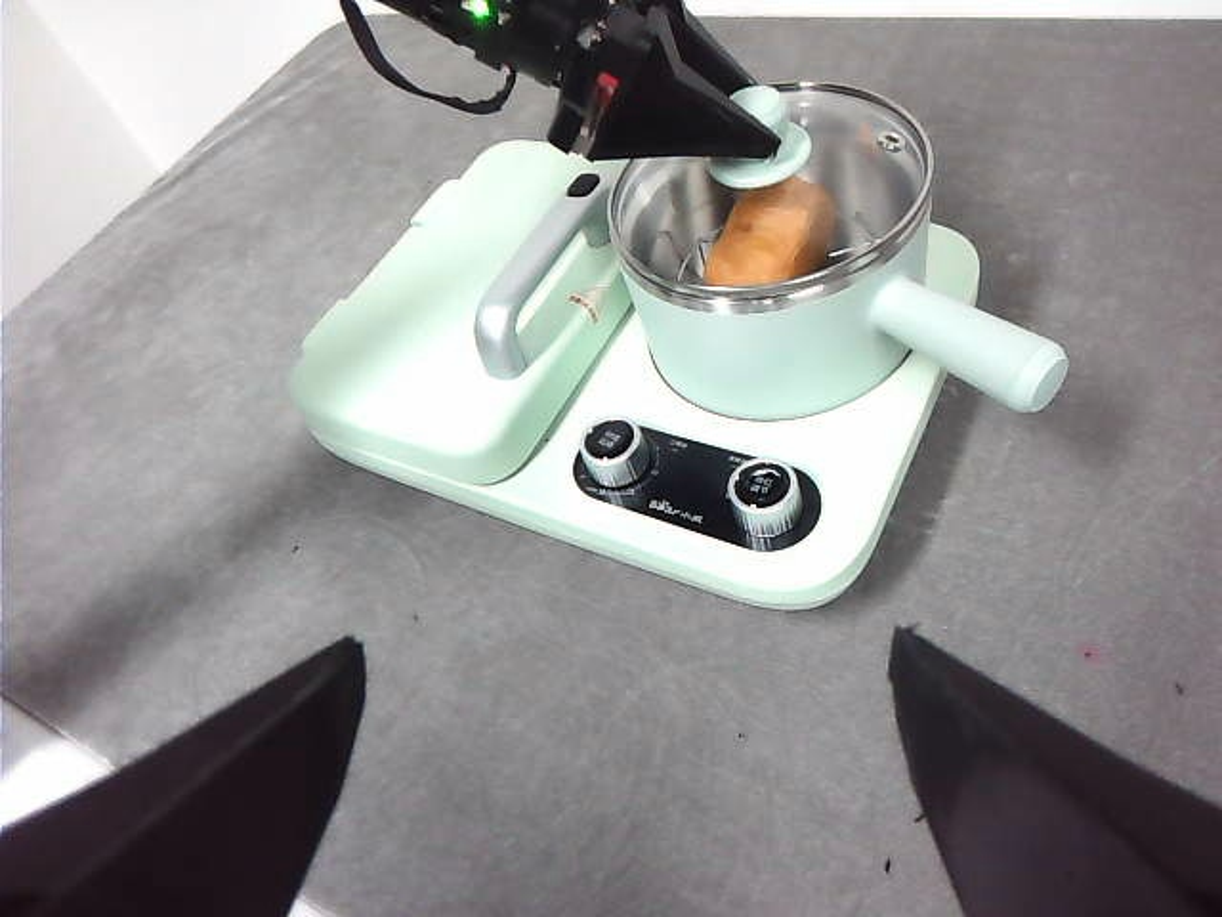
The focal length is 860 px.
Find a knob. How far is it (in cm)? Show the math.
Pixel: (766, 495)
Edges: (757, 458), (772, 535)
Apparent size = sqrt((772 - 757)**2 + (535 - 458)**2) = 78 px
Physical size ~ 3.7 cm
Depth = focal length * physical size / apparent size = 860 * 3.7 / 78 = 40.8 cm
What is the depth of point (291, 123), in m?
0.905
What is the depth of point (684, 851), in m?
0.387
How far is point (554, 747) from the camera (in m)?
0.430
